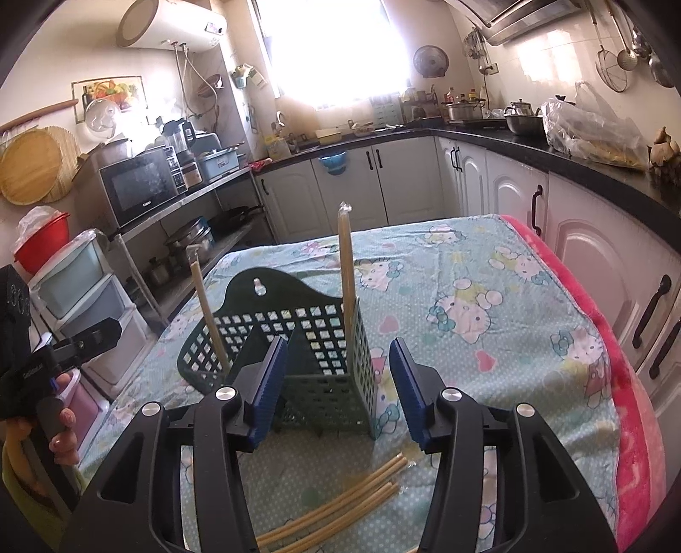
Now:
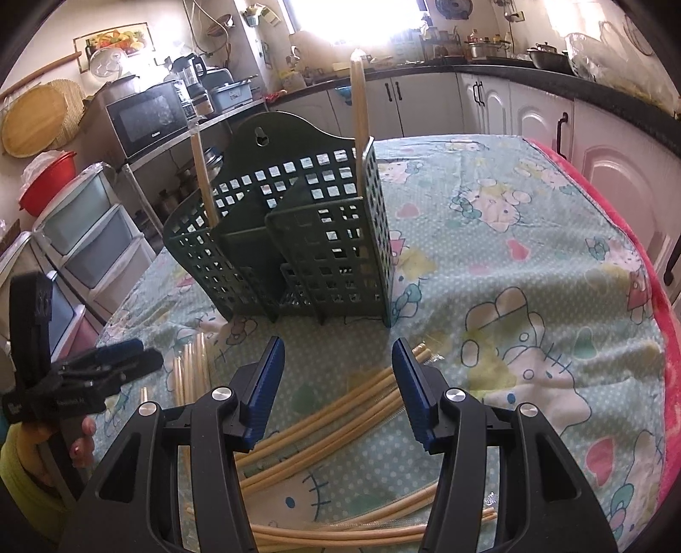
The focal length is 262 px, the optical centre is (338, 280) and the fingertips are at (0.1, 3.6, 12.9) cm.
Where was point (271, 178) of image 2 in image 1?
[269, 320]
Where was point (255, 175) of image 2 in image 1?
[255, 316]
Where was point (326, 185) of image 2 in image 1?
[318, 330]
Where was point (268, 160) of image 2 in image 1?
[266, 306]
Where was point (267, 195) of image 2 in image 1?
[266, 332]
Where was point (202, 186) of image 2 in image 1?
[205, 315]
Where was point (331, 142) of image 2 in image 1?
[322, 299]
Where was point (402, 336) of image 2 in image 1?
[384, 449]
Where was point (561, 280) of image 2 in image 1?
[519, 389]
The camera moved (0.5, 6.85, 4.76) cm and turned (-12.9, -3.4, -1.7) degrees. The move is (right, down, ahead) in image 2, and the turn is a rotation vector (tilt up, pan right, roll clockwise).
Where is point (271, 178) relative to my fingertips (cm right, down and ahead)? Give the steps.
Match in image 1: (269, 320)
Lens distortion: too large to triangulate
Estimated depth ≈ 20.8 cm
Right of the camera ≈ -5.8 cm
Down from the camera ≈ -8.8 cm
From the fingertips = (right, down, depth) − fingertips = (-5.8, -8.8, 20.8) − (0.1, 3.6, 12.9) = (-5.9, -12.4, 7.9) cm
Would closing now pinch that exact spot? no
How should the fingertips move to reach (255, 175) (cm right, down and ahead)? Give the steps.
Match in image 1: (255, 316)
Lens distortion: too large to triangulate
Estimated depth ≈ 20.9 cm
Right of the camera ≈ -7.3 cm
Down from the camera ≈ -9.1 cm
From the fingertips = (right, down, depth) − fingertips = (-7.3, -9.1, 20.9) − (0.1, 3.6, 12.9) = (-7.4, -12.7, 8.0) cm
Would closing now pinch that exact spot? no
